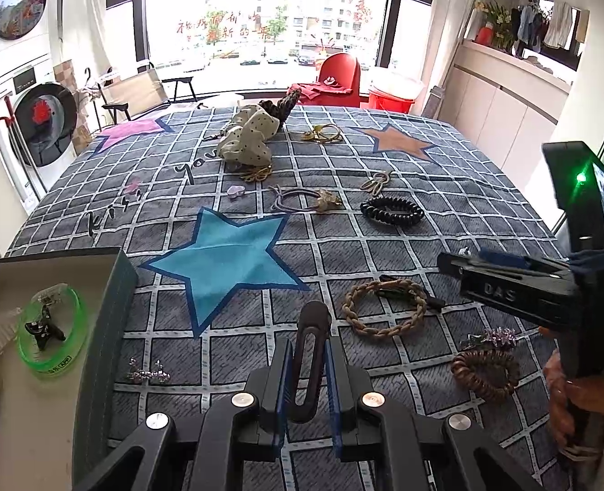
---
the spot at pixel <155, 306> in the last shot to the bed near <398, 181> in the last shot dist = 286 millimetres
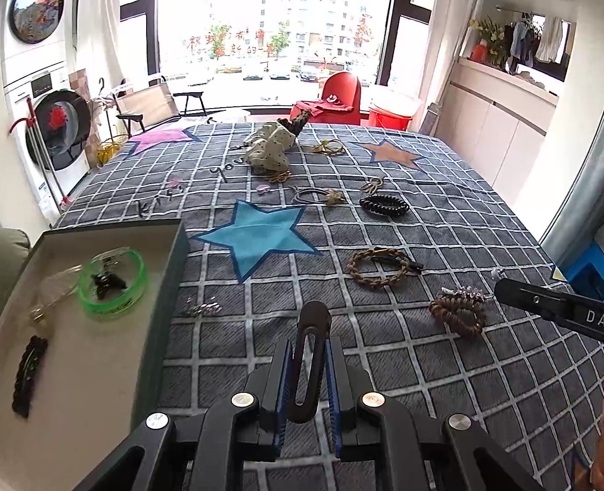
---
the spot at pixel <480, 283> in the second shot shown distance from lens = 266 millimetres
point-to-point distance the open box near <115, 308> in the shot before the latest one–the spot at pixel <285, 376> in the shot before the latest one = 138 millimetres
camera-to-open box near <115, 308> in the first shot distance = 156 millimetres
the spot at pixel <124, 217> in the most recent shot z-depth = 311 millimetres
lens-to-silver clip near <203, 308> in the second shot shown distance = 219 millimetres
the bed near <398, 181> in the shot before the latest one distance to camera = 317 millimetres
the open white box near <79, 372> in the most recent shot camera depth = 158 millimetres
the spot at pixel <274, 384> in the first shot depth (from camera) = 84 millimetres
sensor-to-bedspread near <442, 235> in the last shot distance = 323 millimetres
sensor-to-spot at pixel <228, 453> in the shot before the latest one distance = 53 millimetres
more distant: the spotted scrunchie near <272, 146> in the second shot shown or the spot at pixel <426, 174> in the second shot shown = the spot at pixel <426, 174> in the second shot shown
